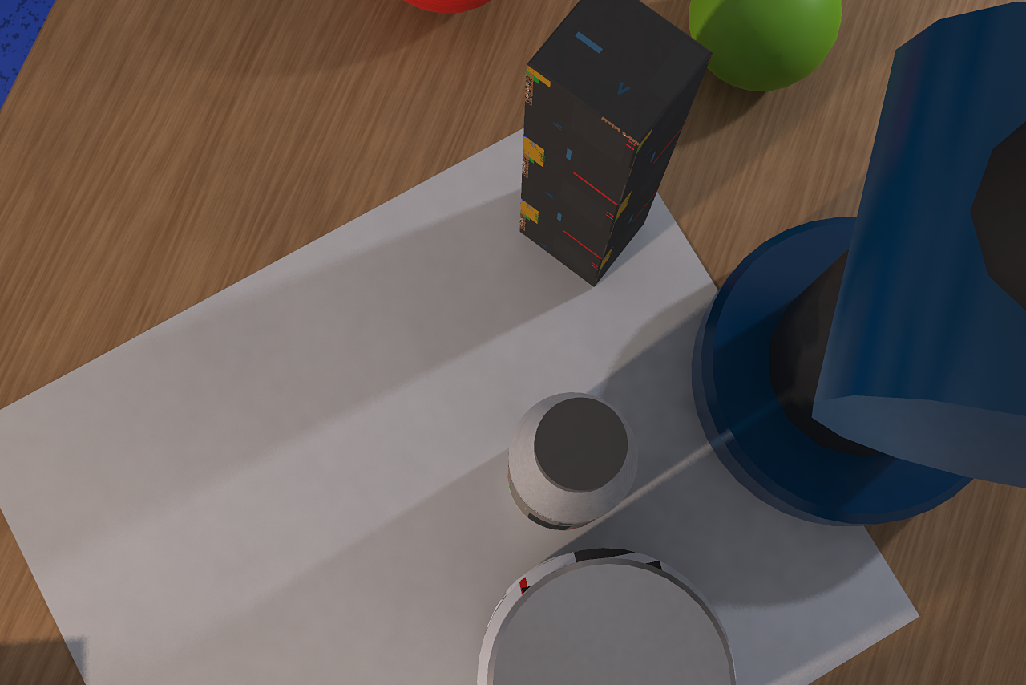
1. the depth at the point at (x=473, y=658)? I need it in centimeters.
50.2 centimeters
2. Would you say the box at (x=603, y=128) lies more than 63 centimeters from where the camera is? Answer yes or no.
no
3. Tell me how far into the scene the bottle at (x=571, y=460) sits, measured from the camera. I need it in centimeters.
37.5 centimeters
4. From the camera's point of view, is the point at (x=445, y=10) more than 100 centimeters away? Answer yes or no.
no
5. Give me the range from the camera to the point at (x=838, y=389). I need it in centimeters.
31.2 centimeters
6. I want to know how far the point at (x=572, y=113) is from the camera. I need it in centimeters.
36.8 centimeters
